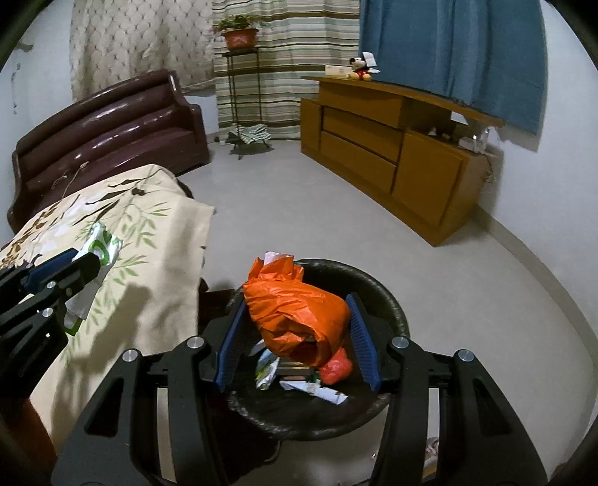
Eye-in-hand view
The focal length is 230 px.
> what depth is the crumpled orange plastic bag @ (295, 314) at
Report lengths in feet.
0.3 ft
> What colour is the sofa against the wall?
Dark reddish brown
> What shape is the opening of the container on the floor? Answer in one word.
Round
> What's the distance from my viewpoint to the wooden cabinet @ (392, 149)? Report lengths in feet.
3.4 ft
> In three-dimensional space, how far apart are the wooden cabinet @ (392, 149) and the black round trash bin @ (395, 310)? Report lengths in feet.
3.3 ft
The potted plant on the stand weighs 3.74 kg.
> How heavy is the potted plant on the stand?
The potted plant weighs 3.74 kg.
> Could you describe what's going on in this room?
A gripper is holding a crumpled plastic bag over a container with rubbish in it, in what looks like a living room. A shiny sofa and a surface covered with a leaf-patterned cloth are on the left, and a wooden cabinet stands along the right wall. Curtains hang at the back, with a potted plant on a tall stand in front of them.
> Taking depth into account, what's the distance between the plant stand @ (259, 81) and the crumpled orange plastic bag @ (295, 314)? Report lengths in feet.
7.0 ft
